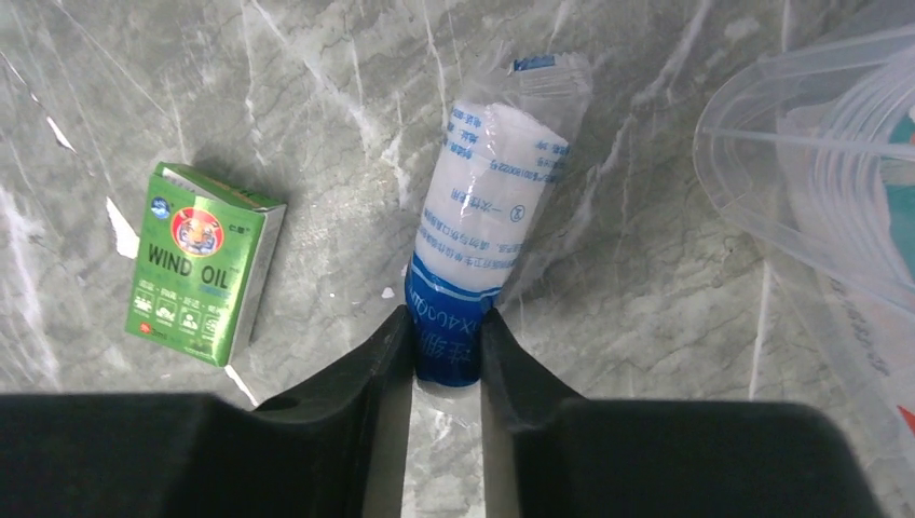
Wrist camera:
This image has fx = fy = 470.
So how far away from us is the green packet in this picture? Use a full sentence.
Answer:
The z-distance from the camera to the green packet is 136 millimeters.
How far does the green packet extend at its longest? Use a full sentence.
Answer:
The longest visible dimension of the green packet is 56 millimeters.
